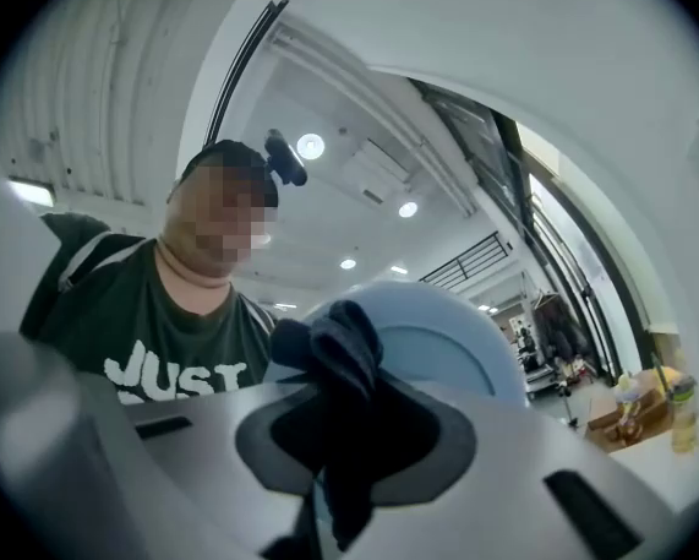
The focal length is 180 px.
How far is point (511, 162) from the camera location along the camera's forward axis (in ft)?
4.119

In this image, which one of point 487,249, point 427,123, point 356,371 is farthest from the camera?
point 487,249

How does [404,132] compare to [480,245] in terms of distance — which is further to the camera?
[480,245]

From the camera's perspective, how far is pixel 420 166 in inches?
153.93

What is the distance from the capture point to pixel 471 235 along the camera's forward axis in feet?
14.158

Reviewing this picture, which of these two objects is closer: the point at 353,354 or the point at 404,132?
the point at 353,354

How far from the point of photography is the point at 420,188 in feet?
14.380

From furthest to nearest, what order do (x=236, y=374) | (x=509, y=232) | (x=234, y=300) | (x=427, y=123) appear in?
(x=509, y=232) → (x=427, y=123) → (x=234, y=300) → (x=236, y=374)

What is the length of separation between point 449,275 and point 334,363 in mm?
5532

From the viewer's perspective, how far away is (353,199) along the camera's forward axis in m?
4.524

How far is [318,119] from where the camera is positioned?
2876 millimetres

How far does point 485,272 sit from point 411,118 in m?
3.780

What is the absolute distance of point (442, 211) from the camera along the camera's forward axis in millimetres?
4959

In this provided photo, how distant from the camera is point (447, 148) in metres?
2.977

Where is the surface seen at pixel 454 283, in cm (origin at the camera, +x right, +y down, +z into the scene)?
(293.8, 11.4, 466.5)

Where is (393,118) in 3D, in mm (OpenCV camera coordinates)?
(750, -2935, 2609)

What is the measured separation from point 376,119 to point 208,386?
13.357 ft

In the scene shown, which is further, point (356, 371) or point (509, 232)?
point (509, 232)

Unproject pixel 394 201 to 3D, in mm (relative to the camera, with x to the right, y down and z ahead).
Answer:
(1220, -2148, 4677)

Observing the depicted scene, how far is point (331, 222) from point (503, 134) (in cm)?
445.5

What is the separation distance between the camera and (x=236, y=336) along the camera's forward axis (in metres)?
0.256

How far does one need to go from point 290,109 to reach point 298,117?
0.201m

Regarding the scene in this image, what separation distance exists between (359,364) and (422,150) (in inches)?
174.79
